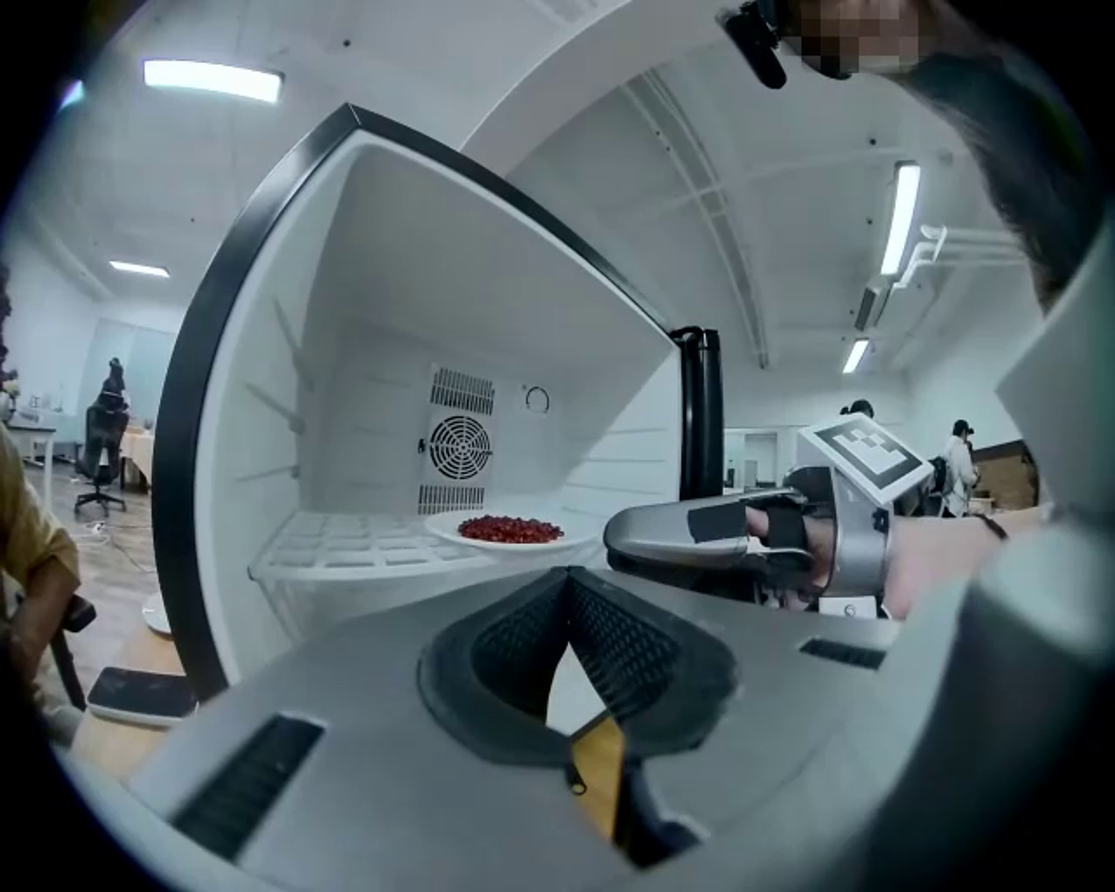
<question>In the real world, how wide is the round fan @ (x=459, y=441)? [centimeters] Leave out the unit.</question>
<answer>8.0</answer>
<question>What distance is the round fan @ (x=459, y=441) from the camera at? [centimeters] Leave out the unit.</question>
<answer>32.2</answer>
